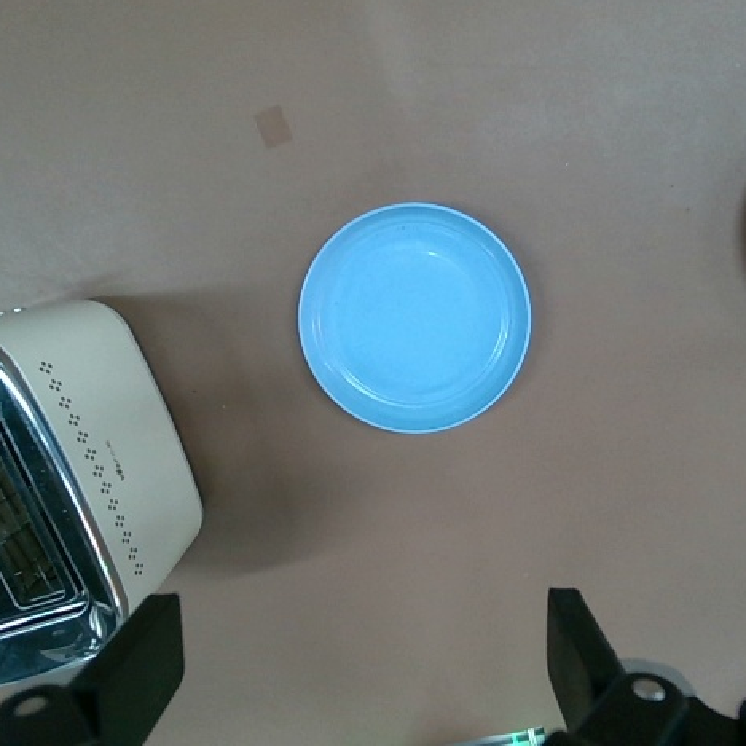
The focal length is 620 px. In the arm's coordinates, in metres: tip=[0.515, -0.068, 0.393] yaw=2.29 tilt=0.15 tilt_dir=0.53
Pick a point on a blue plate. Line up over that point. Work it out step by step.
Blue plate: pixel (415, 303)
Spot straight below the gripper: (409, 335)
Offset right in the image ≈ 0.005 m
Offset up in the image ≈ 0.027 m
Image right, in the arm's axes = (cos(yaw), sin(yaw)) = (cos(2.29), sin(2.29)) = (-0.659, 0.752)
Image up, in the arm's axes = (-sin(yaw), cos(yaw)) = (-0.752, -0.659)
Move = offset right · image right + offset up · image up = 0.005 · (-0.659, 0.752) + 0.027 · (-0.752, -0.659) = (-0.024, -0.014) m
New position = tip + move = (0.515, -0.068) + (-0.024, -0.014) = (0.491, -0.082) m
Length of the move = √((-0.024)² + (-0.014)²) = 0.028 m
Lined up before moving (within 0.02 m)? 0.028 ≥ 0.02, so no
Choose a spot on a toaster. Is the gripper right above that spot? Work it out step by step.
Toaster: pixel (32, 415)
Spot straight below the gripper: (409, 335)
Offset right in the image ≈ -0.235 m
Offset up in the image ≈ -0.016 m
Image right, in the arm's axes = (cos(yaw), sin(yaw)) = (cos(2.29), sin(2.29)) = (-0.659, 0.752)
Image up, in the arm's axes = (-sin(yaw), cos(yaw)) = (-0.752, -0.659)
Move = offset right · image right + offset up · image up = -0.235 · (-0.659, 0.752) + (-0.016) · (-0.752, -0.659) = (0.167, -0.166) m
New position = tip + move = (0.515, -0.068) + (0.167, -0.166) = (0.682, -0.234) m
Length of the move = √(0.167² + (-0.166)²) = 0.235 m
Lined up (within 0.02 m)? 0.235 ≥ 0.02, so no
